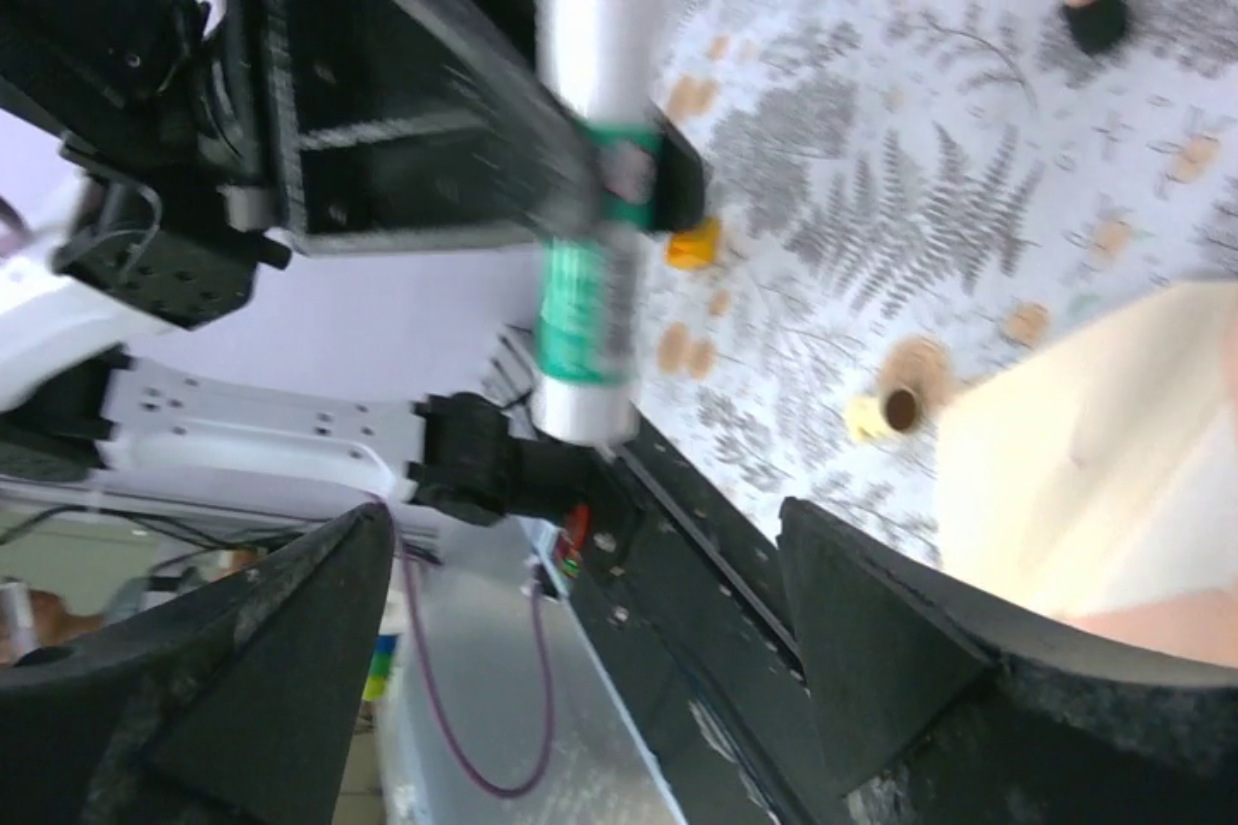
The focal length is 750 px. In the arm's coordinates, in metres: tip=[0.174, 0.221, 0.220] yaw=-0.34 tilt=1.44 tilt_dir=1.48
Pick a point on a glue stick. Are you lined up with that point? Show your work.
Glue stick: at (599, 33)
Going straight down, the gripper lands at: (1154, 600)
Error right in the picture ≈ 0.053 m, after correcting for the viewing angle (in raw pixels, the point is left of the landing spot)
Error up in the picture ≈ 0.062 m
Picture right, in the arm's axes = (cos(yaw), sin(yaw)) = (cos(-0.34), sin(-0.34)) = (0.943, -0.333)
Picture up, in the arm's axes = (-sin(yaw), cos(yaw)) = (0.333, 0.943)
Move = error right * picture right + error up * picture up = 0.053 * (0.943, -0.333) + 0.062 * (0.333, 0.943) = (0.071, 0.041) m
New position = tip + move = (0.174, 0.221) + (0.071, 0.041) = (0.245, 0.262) m
Length of the move = sqrt(0.071^2 + 0.041^2) = 0.082 m
Lined up (within 0.02 m)? 0.082 >= 0.02, so no
